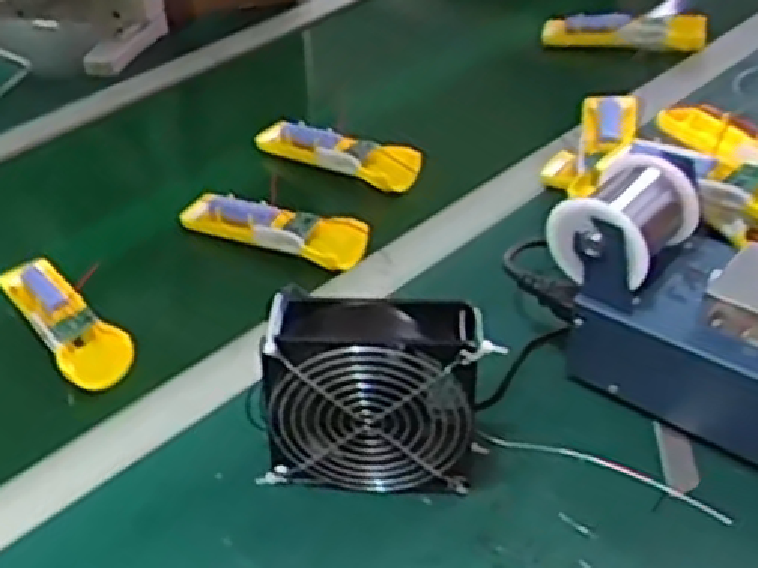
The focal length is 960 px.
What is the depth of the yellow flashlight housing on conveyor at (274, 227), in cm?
82.0
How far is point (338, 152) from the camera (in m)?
0.895
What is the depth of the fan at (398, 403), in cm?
57.6
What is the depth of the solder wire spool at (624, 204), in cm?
61.0
